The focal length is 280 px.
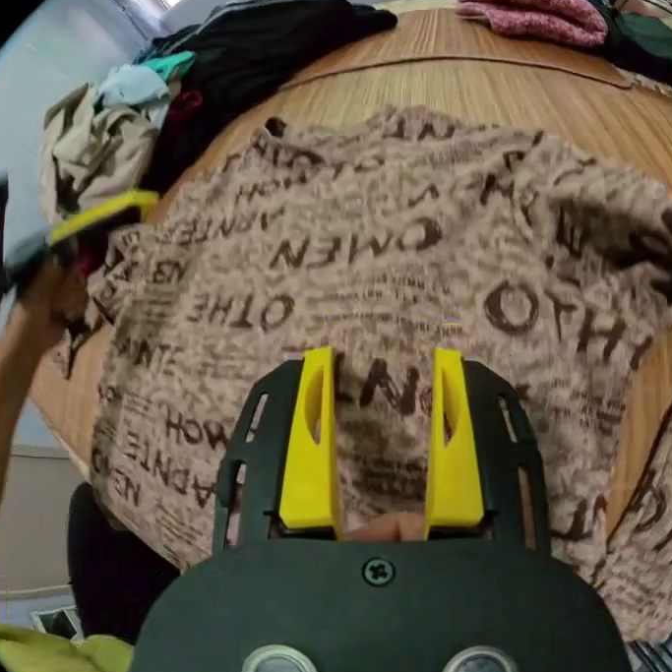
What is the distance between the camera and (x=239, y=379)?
220 mm

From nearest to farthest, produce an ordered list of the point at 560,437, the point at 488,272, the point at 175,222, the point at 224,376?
the point at 560,437 < the point at 488,272 < the point at 224,376 < the point at 175,222

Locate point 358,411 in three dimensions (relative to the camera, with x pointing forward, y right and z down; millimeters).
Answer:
(172, 14, 49)

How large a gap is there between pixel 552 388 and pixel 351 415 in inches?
5.02

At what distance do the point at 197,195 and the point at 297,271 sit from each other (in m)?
0.25

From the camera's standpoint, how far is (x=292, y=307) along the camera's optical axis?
222 mm

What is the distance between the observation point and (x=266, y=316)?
0.757 feet

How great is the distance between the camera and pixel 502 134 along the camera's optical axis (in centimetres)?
17.9

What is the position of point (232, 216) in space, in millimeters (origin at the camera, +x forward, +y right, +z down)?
(306, -125, -141)

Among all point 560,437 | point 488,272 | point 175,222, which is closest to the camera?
point 560,437

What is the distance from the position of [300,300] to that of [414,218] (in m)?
0.11

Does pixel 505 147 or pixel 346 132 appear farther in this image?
pixel 346 132

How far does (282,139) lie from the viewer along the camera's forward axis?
309mm

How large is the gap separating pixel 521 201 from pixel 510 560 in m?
0.22

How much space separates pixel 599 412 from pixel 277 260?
273mm

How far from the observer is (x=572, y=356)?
12.6 centimetres

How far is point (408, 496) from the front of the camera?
141 millimetres

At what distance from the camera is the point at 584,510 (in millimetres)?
91

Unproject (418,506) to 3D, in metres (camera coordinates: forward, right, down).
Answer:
(0.137, 0.046, 0.100)

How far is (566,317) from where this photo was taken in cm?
13.4

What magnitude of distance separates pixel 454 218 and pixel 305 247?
0.413ft

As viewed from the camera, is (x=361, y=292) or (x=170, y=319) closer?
(x=361, y=292)
